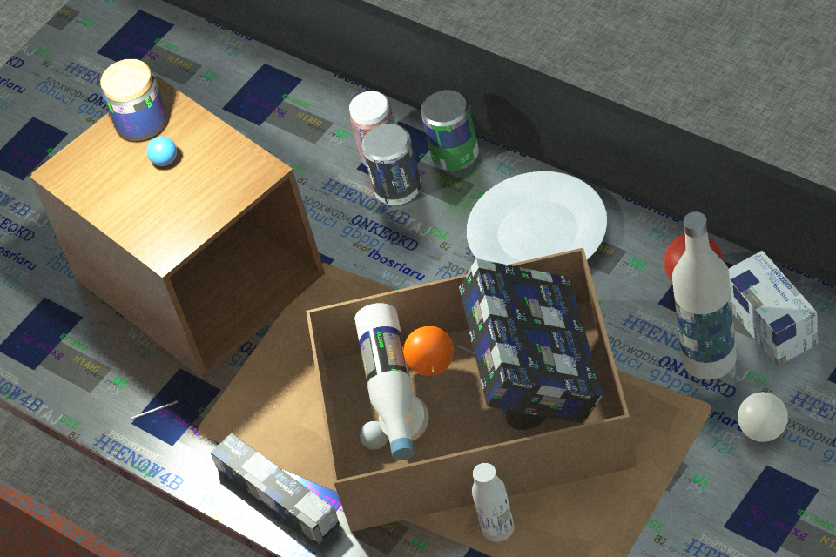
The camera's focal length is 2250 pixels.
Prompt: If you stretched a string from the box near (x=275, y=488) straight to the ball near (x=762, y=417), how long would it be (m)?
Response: 0.67 m

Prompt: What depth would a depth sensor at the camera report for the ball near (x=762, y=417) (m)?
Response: 3.00 m

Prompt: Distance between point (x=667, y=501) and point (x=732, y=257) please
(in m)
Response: 0.43 m

